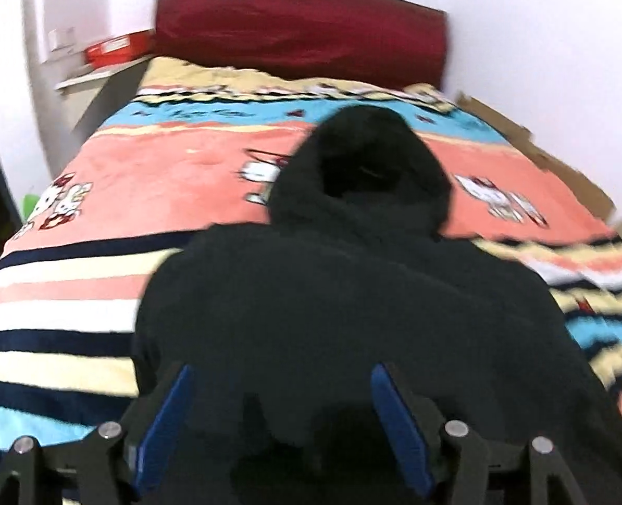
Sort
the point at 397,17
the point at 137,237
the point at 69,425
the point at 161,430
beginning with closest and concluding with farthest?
the point at 161,430, the point at 69,425, the point at 137,237, the point at 397,17

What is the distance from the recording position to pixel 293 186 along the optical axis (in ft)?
1.295

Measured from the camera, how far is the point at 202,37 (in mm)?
1125

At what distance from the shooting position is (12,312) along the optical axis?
0.273m

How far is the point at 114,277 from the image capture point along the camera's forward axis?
13.38 inches

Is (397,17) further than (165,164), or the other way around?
(397,17)

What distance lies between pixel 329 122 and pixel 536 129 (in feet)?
3.433

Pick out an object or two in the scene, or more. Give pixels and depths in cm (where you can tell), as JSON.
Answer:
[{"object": "dark red headboard", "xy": [299, 29], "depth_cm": 119.1}, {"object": "black hooded puffer jacket", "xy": [351, 305]}]

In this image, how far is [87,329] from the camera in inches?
11.02

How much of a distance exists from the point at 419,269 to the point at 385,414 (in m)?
0.315

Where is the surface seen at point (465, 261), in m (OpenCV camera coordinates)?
(0.210, 0.008, 0.397)

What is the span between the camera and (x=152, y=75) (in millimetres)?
1105

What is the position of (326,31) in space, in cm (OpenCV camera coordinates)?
(9.5, -101.8, 121.5)

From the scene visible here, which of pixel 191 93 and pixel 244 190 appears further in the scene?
pixel 191 93

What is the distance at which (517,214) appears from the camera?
64.7cm

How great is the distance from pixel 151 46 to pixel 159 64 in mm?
131

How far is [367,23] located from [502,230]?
1.223 m

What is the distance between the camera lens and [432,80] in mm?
1443
